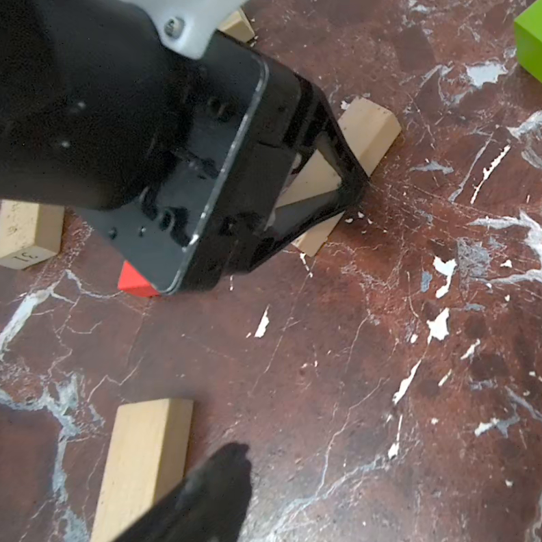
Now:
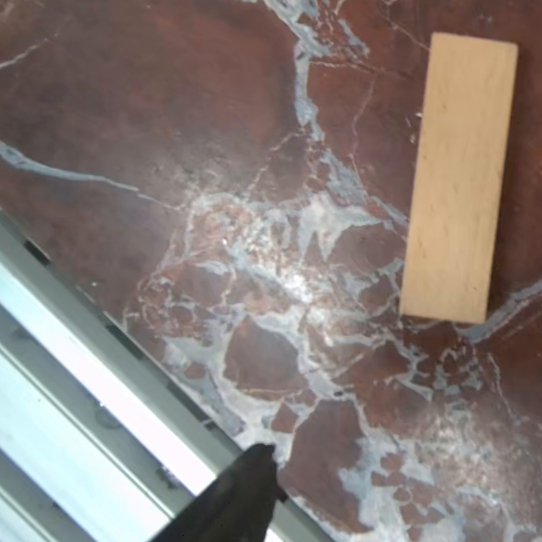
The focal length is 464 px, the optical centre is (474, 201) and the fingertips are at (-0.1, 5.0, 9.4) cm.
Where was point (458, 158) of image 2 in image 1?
[124, 496]
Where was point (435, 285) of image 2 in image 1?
out of view
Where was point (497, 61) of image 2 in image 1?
[156, 415]
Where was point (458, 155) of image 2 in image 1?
[124, 493]
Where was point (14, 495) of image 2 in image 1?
out of view
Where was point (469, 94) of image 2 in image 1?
[136, 444]
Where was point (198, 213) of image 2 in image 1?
out of view
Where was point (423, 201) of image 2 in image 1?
[97, 538]
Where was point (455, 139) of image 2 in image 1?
[124, 482]
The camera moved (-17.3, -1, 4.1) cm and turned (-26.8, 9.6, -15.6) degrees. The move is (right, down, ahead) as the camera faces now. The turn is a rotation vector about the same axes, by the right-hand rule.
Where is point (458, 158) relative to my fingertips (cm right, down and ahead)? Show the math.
Same point in image 1: (124, 496)
Lens distortion: small
With the camera's turn undone = (124, 496) rotated by (26.8, -9.6, 15.6) degrees = (0, 160)
Parallax in x = 0 - 458 = -458 px
Pixels from centre = 0 - 474 = -474 px
Depth = (focal length * move right - pixels from centre * move ahead) / parallax = (464 * (-17.3) - (-474) * 4.1) / (-458) = (-8027.2 - (-1943.4)) / (-458) = -6083.8 / (-458) = 13.3 cm
Right of the camera = (x - centre x) * depth / focal length = (458 - 474) * 13.3 / 464 = -0.5 cm
Down from the camera = (y - centre y) * depth / focal length = (158 - 201) * 13.3 / 464 = -1.2 cm
Offset = (right, down, depth) - fingertips = (-0.5, -1.2, 13.3) - (-0.1, 5.0, 9.4) = (-0.4, -6.2, 3.9) cm
Between the fingers? no
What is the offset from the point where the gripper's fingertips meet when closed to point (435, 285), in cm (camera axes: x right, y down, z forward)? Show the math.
Same point in image 1: out of view, so can't triangulate
Depth by eye ≈ 13.2 cm
Right of the camera ≈ -1.1 cm
Down from the camera ≈ 2.2 cm
Offset = (right, down, depth) - fingertips = (-1.1, 2.2, 13.2) - (-0.1, 5.0, 9.4) = (-1.0, -2.8, 3.8) cm
Between the fingers? no
